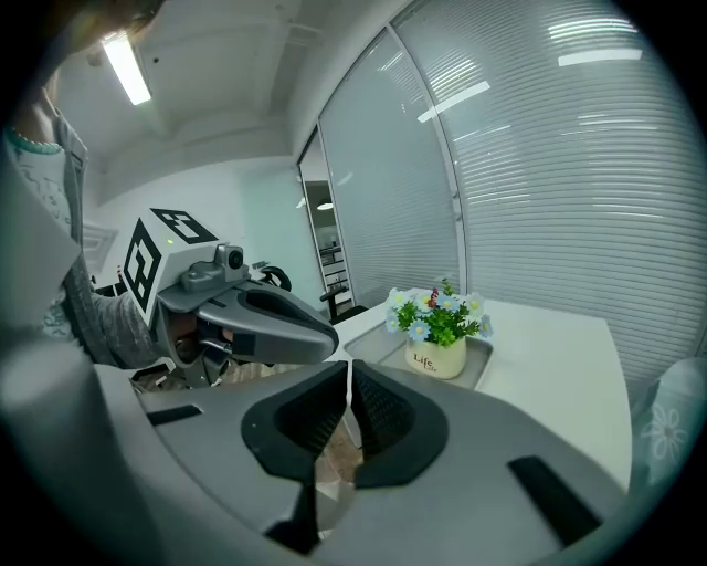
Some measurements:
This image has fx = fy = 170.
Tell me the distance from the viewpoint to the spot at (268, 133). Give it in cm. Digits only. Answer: 186.9
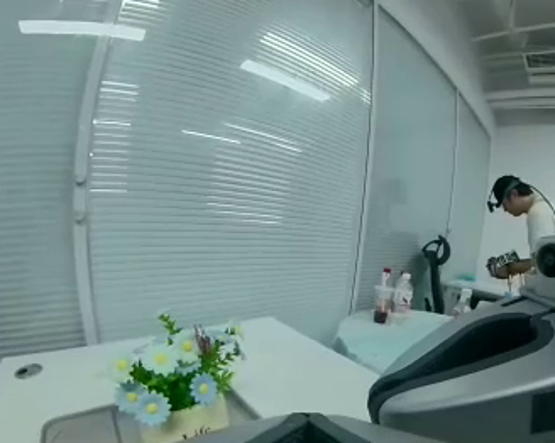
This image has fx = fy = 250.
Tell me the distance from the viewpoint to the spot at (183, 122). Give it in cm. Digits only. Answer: 79.4
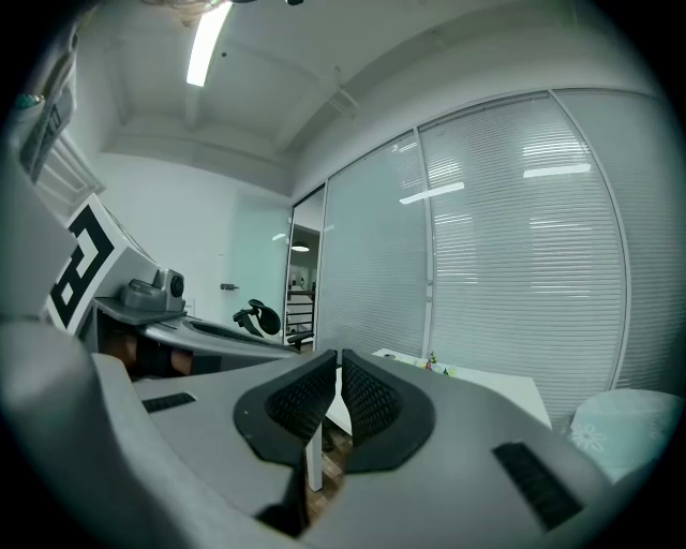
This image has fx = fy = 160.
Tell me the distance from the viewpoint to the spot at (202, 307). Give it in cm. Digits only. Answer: 163.3
